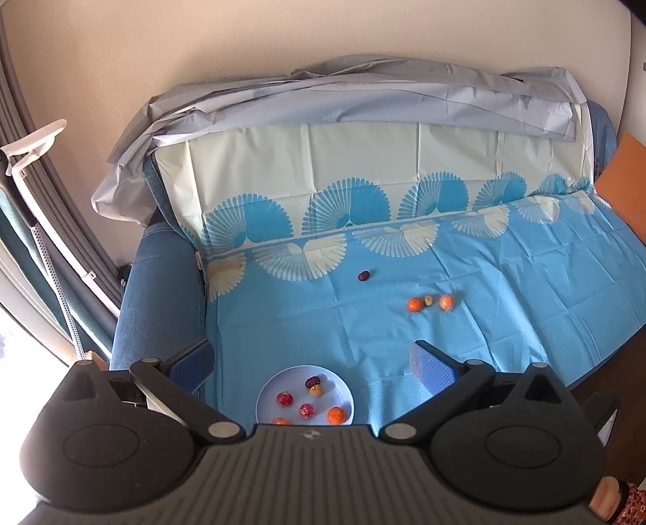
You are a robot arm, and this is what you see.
Subtracting the depth of the point at (x=480, y=369) from that of the point at (x=288, y=86) gives 0.57 m.
As the crow flies, the point at (x=130, y=119) to the point at (x=122, y=202) is 0.27 m.
The range from the camera to the point at (x=196, y=227) is 0.78 m.
The distance from the camera to the point at (x=116, y=186) is 0.63 m.
The segment joining the point at (x=288, y=86) and the point at (x=196, y=227) has a length of 0.45 m.
Between the point at (x=116, y=186) and the point at (x=480, y=369), the distance is 0.82 m.
The camera sees the point at (x=122, y=202) at a depth of 0.69 m.
